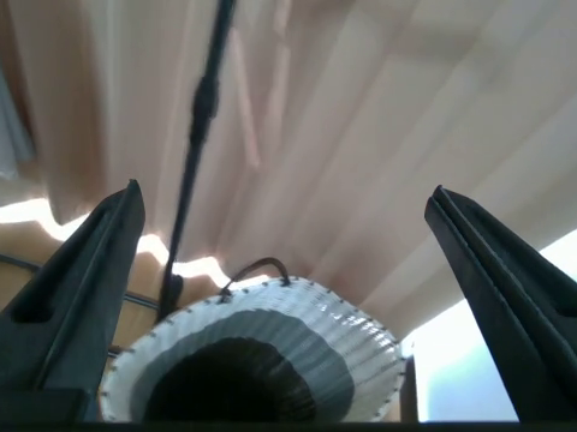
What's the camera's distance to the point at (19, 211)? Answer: 107.5 cm.
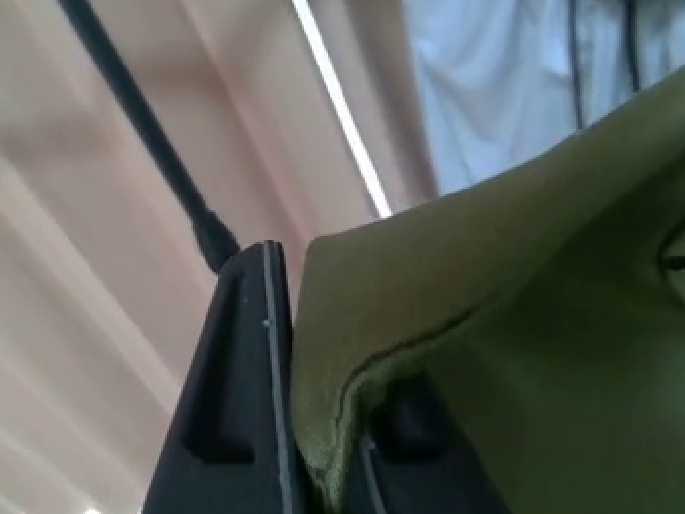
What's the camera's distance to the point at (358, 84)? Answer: 70.3 cm.
